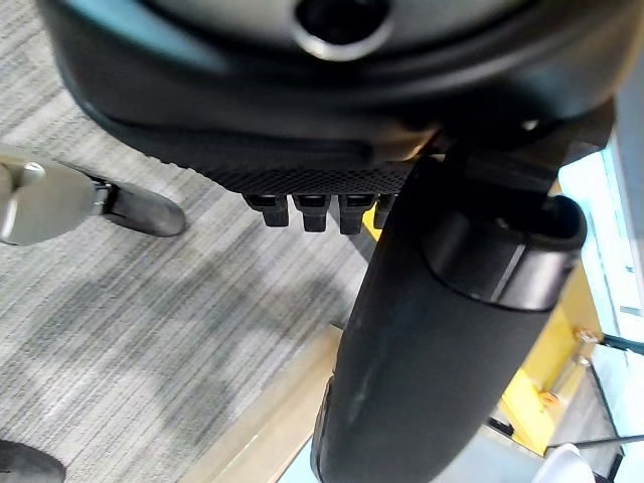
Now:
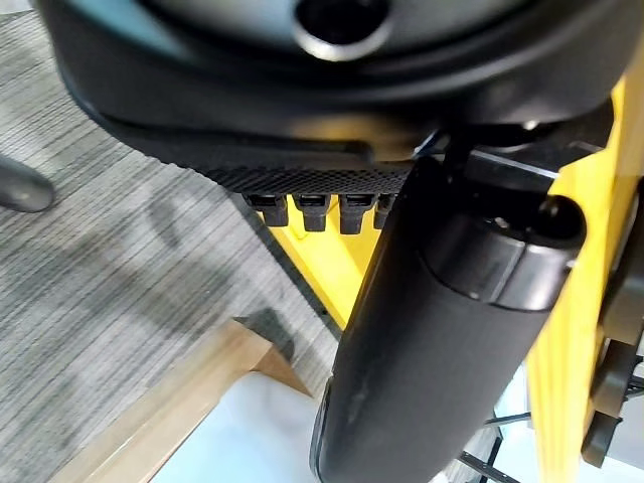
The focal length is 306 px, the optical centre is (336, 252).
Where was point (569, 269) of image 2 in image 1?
on the gripper
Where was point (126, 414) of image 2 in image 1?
[246, 414]
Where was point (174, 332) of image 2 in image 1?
[282, 338]
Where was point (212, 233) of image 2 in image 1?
[311, 243]
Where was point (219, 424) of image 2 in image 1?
hidden
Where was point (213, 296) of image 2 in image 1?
[314, 304]
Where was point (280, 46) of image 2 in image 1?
on the gripper
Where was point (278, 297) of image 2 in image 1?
hidden
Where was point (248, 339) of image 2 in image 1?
hidden
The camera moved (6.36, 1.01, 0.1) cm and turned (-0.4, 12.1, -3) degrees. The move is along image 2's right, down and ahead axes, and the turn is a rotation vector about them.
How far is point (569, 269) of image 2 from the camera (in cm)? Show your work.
Match in image 1: it moves with the camera, so can't triangulate
Depth by eye ≈ 6.3 cm
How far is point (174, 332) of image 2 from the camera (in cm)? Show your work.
Match in image 1: (282, 338)
Lens distortion: small
With the camera's turn undone = (282, 338) rotated by (0.4, -12.1, 3) degrees = (207, 336)
Disparity in x = 207 - 174 = 33 px
Pixels from centre = 207 - 336 = -129 px
Depth = (focal length * move right - pixels from centre * move ahead) / disparity = (306 * 6.36 - (-129) * 0.1) / 33 = (1946.16 - (-12.9)) / 33 = 1959.06 / 33 = 59.4 cm
